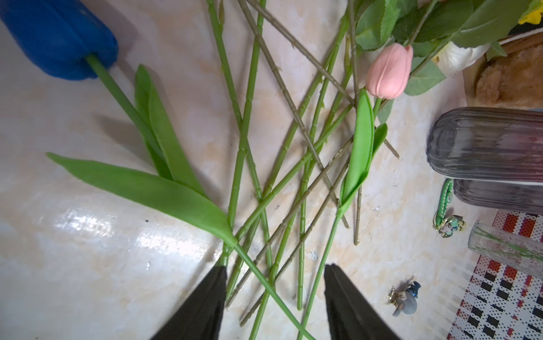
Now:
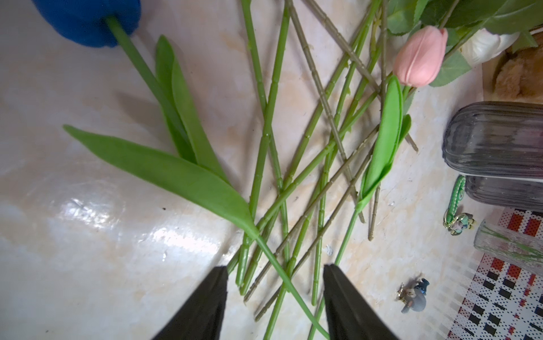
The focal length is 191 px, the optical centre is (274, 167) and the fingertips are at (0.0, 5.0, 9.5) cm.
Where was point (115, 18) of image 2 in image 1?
[94, 55]
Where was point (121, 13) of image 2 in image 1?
[100, 51]
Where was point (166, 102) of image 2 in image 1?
[143, 126]
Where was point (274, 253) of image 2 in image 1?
[254, 260]
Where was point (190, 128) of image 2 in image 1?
[166, 148]
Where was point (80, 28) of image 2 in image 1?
[62, 67]
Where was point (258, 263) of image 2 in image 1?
[241, 269]
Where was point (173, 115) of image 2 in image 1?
[150, 137]
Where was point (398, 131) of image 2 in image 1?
[371, 141]
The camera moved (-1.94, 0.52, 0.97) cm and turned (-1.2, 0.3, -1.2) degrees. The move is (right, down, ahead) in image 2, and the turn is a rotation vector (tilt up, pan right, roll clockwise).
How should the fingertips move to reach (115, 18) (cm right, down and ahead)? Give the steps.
In image 1: (94, 55)
Lens distortion: small
Without the rotation = (94, 55) rotated by (1.2, -0.3, 1.2) degrees = (92, 45)
Disparity in y = 45 − 18 = 27 px
Pixels from centre = 45 − 167 = -122 px
Depth = (focal length × move down − pixels from centre × move ahead) ÷ disparity = (191 × 0.52 − (-122) × 0.97) ÷ 27 = (99.32 − (-118.34)) ÷ 27 = 217.66 ÷ 27 = 8.1 cm
Right of the camera ≈ -6.8 cm
Down from the camera ≈ -5.9 cm
Offset = (right, down, depth) − fingertips = (-6.8, -5.9, 8.1) − (0.0, 5.0, 9.5) = (-6.8, -10.9, -1.4) cm
Would closing now pinch that exact spot? no
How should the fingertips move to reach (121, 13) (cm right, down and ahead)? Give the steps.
In image 1: (100, 51)
Lens distortion: small
Without the rotation = (100, 51) rotated by (1.2, -0.3, 1.2) degrees = (98, 41)
Disparity in y = 41 − 13 = 28 px
Pixels from centre = 41 − 167 = -126 px
Depth = (focal length × move down − pixels from centre × move ahead) ÷ disparity = (191 × 0.52 − (-126) × 0.97) ÷ 28 = (99.32 − (-122.22)) ÷ 28 = 221.54 ÷ 28 = 7.9 cm
Right of the camera ≈ -6.3 cm
Down from the camera ≈ -6.0 cm
Offset = (right, down, depth) − fingertips = (-6.3, -6.0, 7.9) − (0.0, 5.0, 9.5) = (-6.3, -11.0, -1.6) cm
Would closing now pinch that exact spot? no
